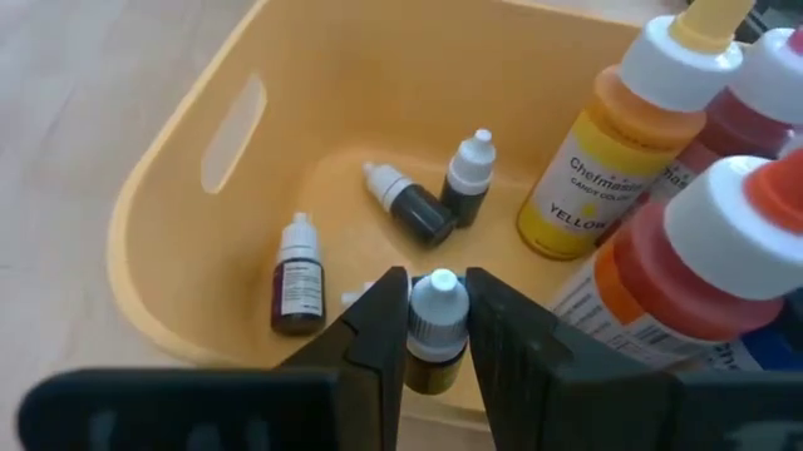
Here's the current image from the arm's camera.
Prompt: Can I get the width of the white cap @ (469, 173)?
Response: 0.015 m.

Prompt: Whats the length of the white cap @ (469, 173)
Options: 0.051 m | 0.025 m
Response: 0.025 m

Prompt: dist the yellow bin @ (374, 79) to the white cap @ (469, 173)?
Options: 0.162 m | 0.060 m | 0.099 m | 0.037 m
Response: 0.060 m

